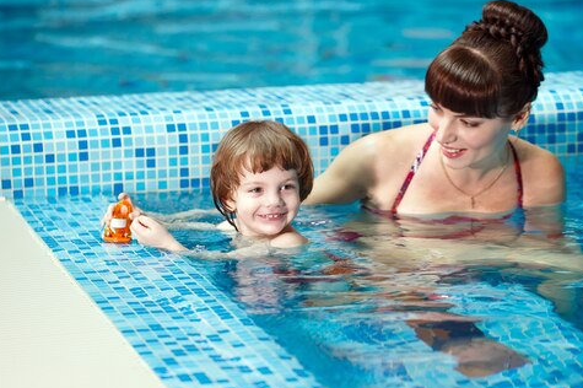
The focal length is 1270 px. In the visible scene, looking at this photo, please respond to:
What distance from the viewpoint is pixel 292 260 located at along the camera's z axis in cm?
404

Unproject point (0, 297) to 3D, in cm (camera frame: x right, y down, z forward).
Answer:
(-81, 29, 355)

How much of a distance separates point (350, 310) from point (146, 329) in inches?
23.7

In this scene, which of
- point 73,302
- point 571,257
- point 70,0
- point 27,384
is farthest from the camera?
point 70,0

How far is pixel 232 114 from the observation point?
5.32m

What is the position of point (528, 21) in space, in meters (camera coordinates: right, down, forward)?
(0.73, -0.53, 3.91)

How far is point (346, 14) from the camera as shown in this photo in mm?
11493

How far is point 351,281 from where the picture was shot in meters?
3.83

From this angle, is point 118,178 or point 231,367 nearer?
point 231,367

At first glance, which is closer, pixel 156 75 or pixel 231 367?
pixel 231 367

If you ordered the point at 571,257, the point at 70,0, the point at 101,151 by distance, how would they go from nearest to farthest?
the point at 571,257
the point at 101,151
the point at 70,0

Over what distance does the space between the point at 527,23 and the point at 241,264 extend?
116cm

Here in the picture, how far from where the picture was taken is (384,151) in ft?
14.7

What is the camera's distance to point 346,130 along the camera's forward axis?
5.42 m

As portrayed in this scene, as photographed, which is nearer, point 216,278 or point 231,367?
point 231,367

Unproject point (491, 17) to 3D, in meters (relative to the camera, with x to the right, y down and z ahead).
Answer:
(0.63, -0.55, 3.98)

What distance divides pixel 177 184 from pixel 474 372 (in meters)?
2.44

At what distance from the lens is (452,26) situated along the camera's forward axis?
1058cm

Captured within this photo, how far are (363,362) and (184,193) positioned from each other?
2.24m

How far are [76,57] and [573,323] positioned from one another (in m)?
6.40

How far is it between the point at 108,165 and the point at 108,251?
116 cm

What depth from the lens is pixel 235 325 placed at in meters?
3.29

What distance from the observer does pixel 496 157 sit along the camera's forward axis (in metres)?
4.41
